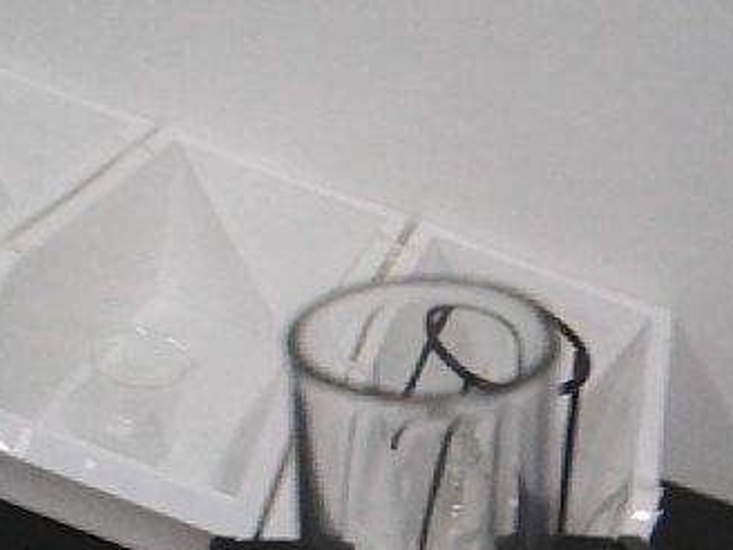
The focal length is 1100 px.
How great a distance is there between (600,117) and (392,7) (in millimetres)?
124

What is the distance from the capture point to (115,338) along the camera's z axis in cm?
62.0

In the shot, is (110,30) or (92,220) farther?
(110,30)

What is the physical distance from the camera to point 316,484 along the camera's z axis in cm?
10.6

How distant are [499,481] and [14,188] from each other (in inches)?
24.80

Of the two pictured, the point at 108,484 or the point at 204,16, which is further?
the point at 204,16

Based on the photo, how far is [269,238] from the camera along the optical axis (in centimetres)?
66.0

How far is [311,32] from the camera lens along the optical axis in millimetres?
611

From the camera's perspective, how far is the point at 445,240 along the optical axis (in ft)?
2.072

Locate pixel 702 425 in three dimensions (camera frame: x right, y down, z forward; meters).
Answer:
(0.201, 0.090, 0.649)

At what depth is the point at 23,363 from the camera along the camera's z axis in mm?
531

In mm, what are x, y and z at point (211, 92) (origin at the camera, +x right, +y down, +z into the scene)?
(-88, -104, 642)

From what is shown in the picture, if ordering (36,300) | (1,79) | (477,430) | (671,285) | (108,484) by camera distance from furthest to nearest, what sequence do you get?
(1,79) → (671,285) → (36,300) → (108,484) → (477,430)

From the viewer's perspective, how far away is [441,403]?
0.104 metres

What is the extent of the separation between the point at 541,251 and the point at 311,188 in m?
0.138

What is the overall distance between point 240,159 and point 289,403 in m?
0.206

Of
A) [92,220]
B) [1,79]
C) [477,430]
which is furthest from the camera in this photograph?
[1,79]

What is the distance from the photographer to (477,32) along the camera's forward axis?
0.585 meters

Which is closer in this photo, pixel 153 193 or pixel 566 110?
pixel 566 110

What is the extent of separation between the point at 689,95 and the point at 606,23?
5.6 centimetres

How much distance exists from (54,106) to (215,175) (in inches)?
4.03

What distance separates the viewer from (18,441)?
0.484 m

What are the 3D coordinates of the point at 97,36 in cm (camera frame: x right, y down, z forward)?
(-15.3, -13.5, 64.8)
